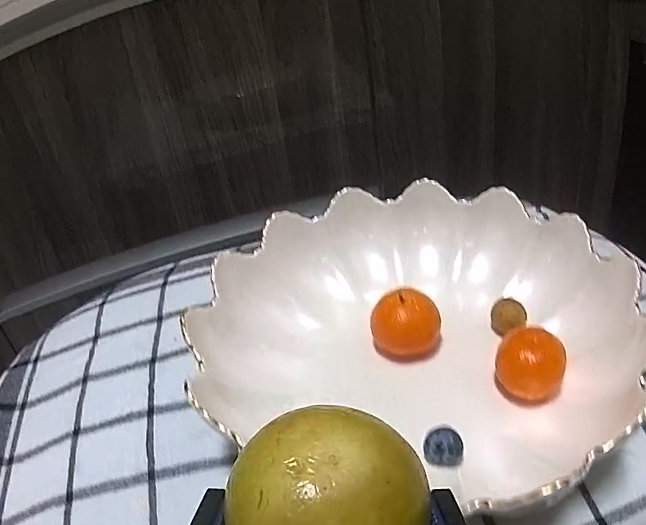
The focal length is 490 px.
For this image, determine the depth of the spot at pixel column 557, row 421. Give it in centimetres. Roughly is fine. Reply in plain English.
The distance between the lens and the spot at pixel column 557, row 421 is 25 centimetres.
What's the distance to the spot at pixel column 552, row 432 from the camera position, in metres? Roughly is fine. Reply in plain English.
Relative to the camera, the spot at pixel column 552, row 432 sits at a depth of 0.25 metres.
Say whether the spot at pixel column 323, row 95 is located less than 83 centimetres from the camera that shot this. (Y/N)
Y
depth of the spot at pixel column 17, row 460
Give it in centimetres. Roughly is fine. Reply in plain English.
Measured from the camera, the spot at pixel column 17, row 460 is 29 centimetres away.
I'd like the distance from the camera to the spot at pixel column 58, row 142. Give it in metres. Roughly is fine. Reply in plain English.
From the viewpoint of this photo, the spot at pixel column 58, row 142 is 0.53 metres away.
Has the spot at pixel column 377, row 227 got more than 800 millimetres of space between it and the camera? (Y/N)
N
